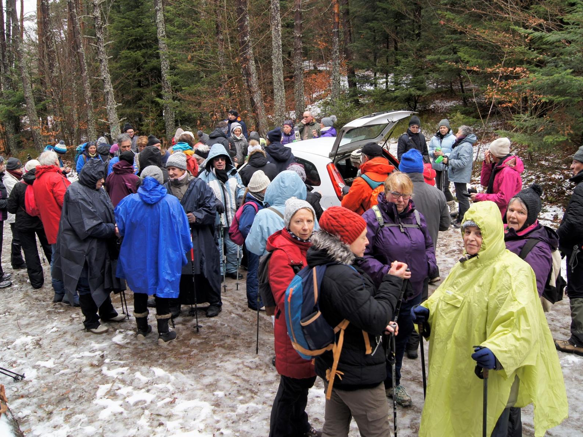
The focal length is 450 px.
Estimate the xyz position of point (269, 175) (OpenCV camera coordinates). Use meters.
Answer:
(-0.35, -0.68, 7.11)

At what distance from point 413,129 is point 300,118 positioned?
33.0 feet

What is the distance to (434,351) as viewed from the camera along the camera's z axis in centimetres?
308

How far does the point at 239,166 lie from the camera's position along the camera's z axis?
1035cm

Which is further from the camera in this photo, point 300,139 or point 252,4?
point 252,4

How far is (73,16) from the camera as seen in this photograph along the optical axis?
616 inches

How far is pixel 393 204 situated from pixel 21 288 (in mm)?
6424

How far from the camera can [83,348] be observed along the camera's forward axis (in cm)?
534

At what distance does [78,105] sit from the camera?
21.9 metres

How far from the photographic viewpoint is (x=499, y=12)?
10.8 meters

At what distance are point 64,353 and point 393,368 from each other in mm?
3906

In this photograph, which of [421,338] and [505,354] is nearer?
[505,354]

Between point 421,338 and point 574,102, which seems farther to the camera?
point 574,102

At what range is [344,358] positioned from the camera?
270 cm

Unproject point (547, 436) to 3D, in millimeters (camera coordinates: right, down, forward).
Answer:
(2093, 1785, 3640)

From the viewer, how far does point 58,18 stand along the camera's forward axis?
26626mm

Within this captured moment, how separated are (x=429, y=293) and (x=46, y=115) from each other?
25427 millimetres

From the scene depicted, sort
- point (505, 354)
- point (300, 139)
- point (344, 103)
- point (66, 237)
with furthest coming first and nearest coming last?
1. point (344, 103)
2. point (300, 139)
3. point (66, 237)
4. point (505, 354)

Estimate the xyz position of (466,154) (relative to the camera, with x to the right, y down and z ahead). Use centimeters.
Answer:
(339, -124, 862)

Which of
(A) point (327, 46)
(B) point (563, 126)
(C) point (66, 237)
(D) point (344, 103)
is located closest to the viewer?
(C) point (66, 237)

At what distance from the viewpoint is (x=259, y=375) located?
4.64 m

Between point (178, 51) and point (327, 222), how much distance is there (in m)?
17.1

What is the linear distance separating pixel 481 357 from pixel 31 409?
405cm
